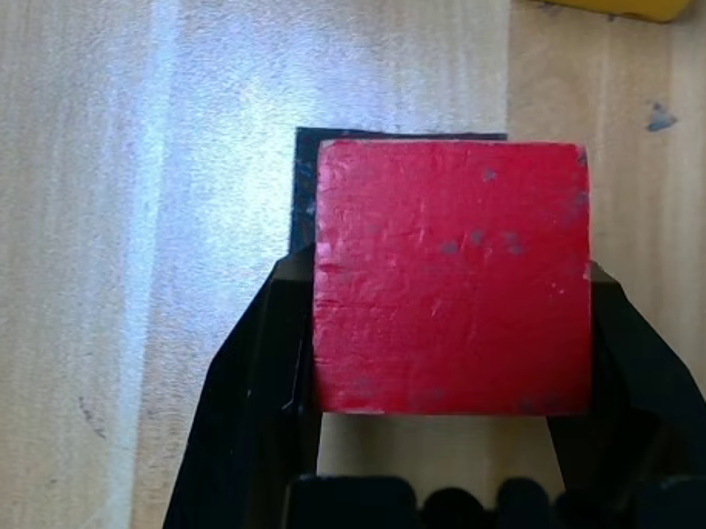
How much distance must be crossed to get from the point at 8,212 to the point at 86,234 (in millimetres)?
21

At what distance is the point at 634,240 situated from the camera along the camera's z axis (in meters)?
0.13

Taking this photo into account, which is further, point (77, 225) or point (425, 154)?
point (77, 225)

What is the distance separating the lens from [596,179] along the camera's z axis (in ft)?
0.44

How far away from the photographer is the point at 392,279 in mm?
89

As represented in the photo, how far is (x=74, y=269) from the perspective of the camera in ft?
0.48

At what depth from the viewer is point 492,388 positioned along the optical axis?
0.09m

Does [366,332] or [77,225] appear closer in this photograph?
[366,332]

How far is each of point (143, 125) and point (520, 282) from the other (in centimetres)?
10.1

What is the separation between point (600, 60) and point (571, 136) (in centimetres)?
1.9

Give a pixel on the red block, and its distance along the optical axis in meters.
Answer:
(451,274), 0.089 meters

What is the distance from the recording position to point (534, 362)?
87mm

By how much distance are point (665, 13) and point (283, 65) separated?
0.09m

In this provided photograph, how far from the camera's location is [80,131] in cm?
14.8

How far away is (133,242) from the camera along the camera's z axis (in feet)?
0.47

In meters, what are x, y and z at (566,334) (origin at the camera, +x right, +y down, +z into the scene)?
(0.031, 0.010, 0.088)

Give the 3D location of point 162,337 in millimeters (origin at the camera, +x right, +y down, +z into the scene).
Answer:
(-43, 17, 141)

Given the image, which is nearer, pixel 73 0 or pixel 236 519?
pixel 236 519
